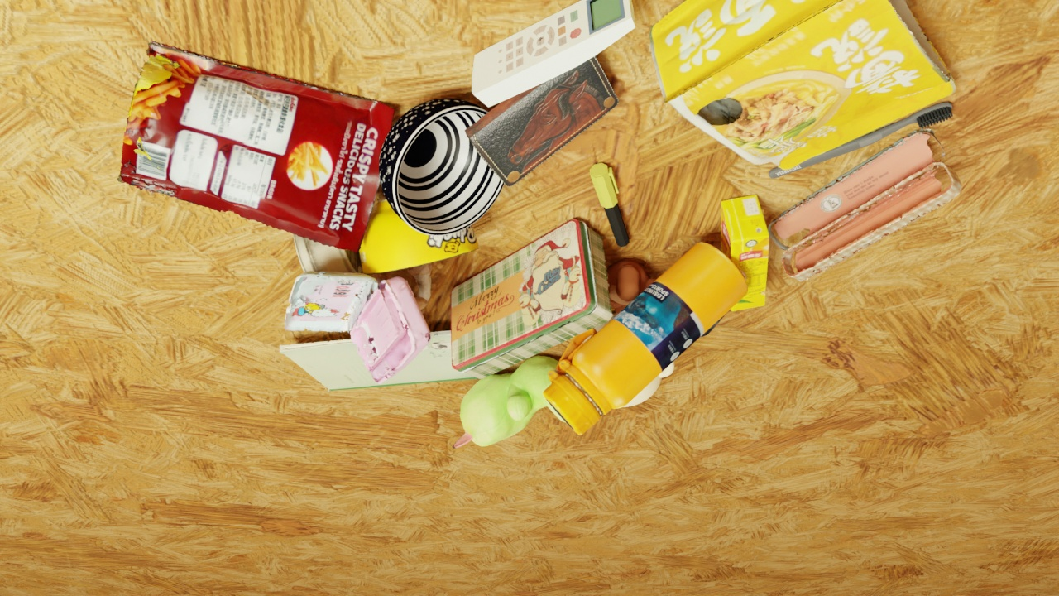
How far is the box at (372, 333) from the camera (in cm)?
78.4
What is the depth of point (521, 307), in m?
0.82
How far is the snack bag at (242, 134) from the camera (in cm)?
65.2
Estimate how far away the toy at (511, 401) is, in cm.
106.7
